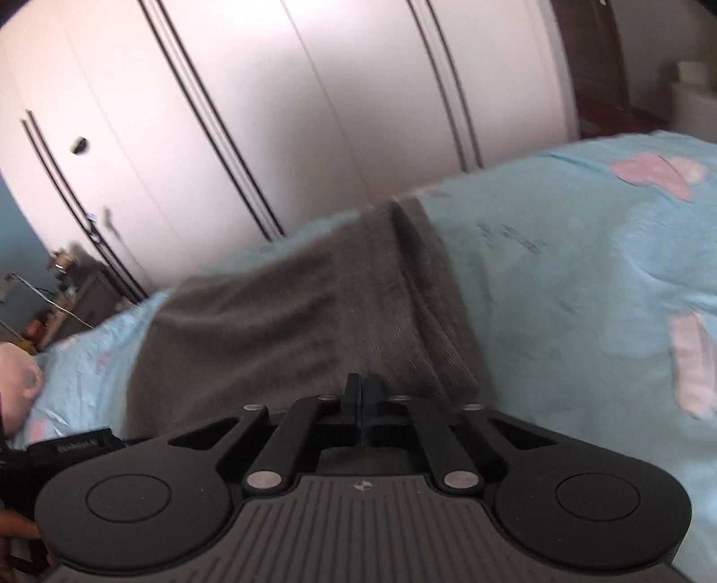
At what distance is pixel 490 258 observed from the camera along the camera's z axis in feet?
0.827

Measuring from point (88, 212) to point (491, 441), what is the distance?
1667 millimetres

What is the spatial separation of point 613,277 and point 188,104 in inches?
49.51

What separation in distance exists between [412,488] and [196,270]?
151.5 centimetres

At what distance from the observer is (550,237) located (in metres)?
0.249

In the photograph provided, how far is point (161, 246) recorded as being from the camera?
1247 millimetres

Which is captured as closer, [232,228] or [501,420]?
[501,420]

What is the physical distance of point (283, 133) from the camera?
3.368ft

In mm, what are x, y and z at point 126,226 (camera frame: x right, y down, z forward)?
(-1035, -338, 1150)

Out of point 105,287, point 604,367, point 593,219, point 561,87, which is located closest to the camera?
point 604,367

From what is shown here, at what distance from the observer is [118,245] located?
1.201 metres

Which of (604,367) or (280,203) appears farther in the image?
(280,203)

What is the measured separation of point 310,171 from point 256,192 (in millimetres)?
221

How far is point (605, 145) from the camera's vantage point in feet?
1.122

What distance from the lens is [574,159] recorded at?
34.5cm

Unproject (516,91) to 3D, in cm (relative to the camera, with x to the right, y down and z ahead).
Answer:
(55.7, -78.4, 96.0)

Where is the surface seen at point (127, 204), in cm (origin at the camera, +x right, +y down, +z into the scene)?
(-99.2, -41.5, 109.1)

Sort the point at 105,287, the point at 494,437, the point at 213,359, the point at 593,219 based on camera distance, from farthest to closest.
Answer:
1. the point at 105,287
2. the point at 593,219
3. the point at 213,359
4. the point at 494,437

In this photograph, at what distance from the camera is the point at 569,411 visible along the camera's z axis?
0.155 meters

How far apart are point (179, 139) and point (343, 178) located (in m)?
0.639

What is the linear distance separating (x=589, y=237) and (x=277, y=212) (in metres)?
1.168

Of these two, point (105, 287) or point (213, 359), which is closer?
point (213, 359)

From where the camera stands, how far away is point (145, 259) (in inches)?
50.18
